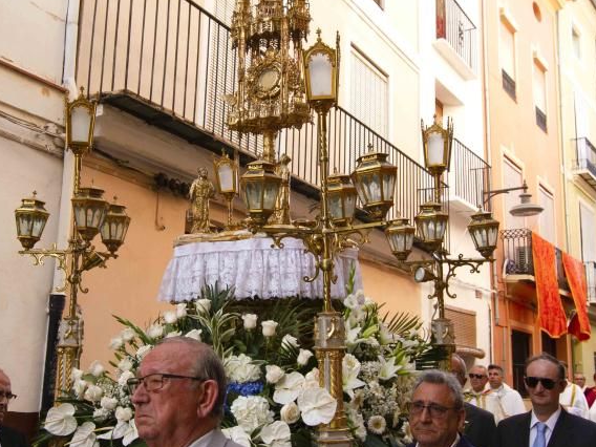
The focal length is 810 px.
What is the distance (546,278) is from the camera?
17728 mm

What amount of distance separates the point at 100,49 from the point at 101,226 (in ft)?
9.40

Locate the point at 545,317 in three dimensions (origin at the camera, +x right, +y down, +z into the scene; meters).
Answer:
(5.24, 1.99, 17.48)

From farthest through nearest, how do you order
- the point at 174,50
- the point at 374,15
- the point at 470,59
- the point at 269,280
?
1. the point at 470,59
2. the point at 374,15
3. the point at 174,50
4. the point at 269,280

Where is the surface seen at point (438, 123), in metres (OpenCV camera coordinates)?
(1.10, -0.79, 6.43)

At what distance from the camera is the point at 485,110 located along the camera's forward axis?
17.1m

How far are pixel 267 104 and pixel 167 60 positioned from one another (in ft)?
7.73

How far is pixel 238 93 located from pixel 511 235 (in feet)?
40.3

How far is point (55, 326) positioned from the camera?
6939mm

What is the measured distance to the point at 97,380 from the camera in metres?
4.73

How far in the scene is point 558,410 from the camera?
164 inches

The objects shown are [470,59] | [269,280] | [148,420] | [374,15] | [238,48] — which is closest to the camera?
[148,420]

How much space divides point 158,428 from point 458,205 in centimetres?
1283

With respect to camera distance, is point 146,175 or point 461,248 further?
point 461,248

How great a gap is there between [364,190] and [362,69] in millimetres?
8613

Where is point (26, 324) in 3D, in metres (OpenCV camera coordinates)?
(-2.30, 0.86, 6.81)

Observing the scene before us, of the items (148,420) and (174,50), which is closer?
(148,420)

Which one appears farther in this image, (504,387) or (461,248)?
(461,248)

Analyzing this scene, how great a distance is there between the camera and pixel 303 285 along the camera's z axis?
538 centimetres

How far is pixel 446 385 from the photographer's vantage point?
322 centimetres

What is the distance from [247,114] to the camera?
6666mm

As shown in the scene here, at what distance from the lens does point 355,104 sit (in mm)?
12505

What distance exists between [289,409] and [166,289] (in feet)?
7.01
